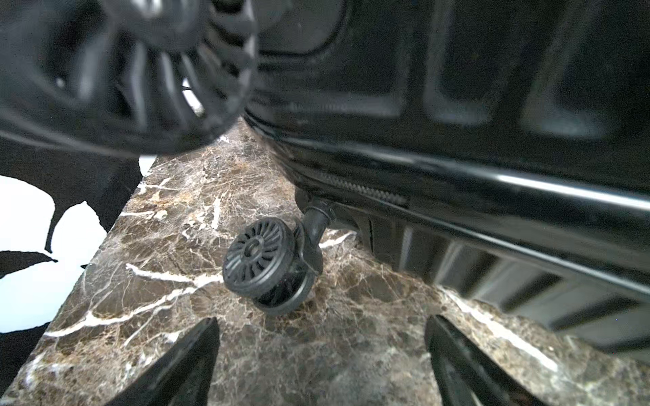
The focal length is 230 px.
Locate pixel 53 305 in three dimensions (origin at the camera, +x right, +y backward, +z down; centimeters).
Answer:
(-28.4, -24.2, 10.8)

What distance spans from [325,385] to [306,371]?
13 mm

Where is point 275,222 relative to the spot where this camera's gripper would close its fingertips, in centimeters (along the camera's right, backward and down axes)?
(-3.1, -5.7, -3.5)

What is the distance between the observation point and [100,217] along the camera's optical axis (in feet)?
0.978

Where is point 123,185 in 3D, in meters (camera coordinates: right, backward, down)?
(-0.289, -0.333, -0.017)

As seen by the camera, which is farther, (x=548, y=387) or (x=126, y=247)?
(x=126, y=247)

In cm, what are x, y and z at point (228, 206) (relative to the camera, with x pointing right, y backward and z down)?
(-9.8, -24.1, 0.8)

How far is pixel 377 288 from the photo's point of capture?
0.526 ft

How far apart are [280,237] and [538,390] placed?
15.4 cm

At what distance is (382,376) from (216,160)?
0.279 metres

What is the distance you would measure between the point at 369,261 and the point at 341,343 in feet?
0.183

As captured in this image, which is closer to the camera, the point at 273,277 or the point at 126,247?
the point at 273,277

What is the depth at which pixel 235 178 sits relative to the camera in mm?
267

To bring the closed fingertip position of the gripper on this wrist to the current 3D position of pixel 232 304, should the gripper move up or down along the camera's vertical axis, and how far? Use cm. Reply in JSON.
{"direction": "down", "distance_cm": 2.6}

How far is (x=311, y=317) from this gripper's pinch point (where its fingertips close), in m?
0.068

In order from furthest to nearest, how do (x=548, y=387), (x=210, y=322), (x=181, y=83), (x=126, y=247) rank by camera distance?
(x=126, y=247) → (x=548, y=387) → (x=210, y=322) → (x=181, y=83)

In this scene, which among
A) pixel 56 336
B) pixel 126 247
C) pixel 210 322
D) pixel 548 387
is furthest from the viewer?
pixel 126 247

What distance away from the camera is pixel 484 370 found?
0.065 m

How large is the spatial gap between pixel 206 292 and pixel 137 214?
0.496ft

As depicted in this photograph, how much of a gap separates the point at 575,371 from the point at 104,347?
302 mm

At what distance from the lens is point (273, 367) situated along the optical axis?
144 mm

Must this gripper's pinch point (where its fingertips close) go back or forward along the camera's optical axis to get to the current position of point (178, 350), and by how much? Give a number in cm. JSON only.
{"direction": "back", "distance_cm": 2.2}

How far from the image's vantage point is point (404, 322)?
14.5cm

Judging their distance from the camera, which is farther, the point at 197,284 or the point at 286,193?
the point at 286,193

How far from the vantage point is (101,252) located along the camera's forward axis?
0.236 m

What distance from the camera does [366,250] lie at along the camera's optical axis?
0.179m

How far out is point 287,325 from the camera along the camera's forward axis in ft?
0.517
